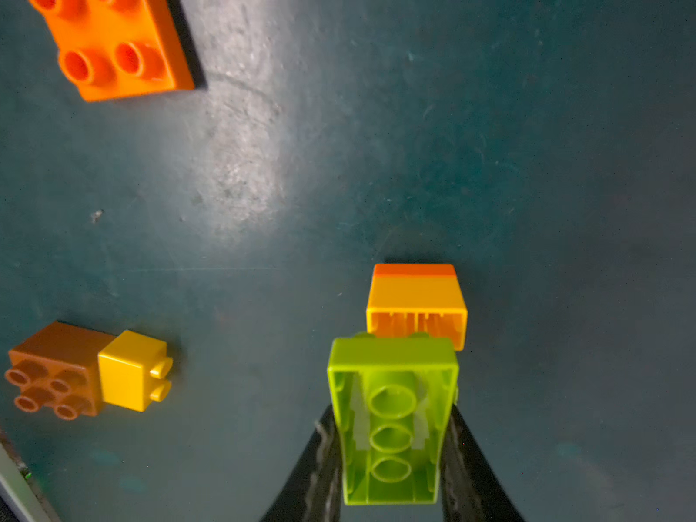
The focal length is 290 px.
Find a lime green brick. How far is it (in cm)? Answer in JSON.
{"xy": [393, 379], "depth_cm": 7.6}
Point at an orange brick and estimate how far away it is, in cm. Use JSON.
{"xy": [120, 49], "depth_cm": 8.7}
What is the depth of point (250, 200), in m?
0.118
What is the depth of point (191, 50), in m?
0.097
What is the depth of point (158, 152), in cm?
11.1
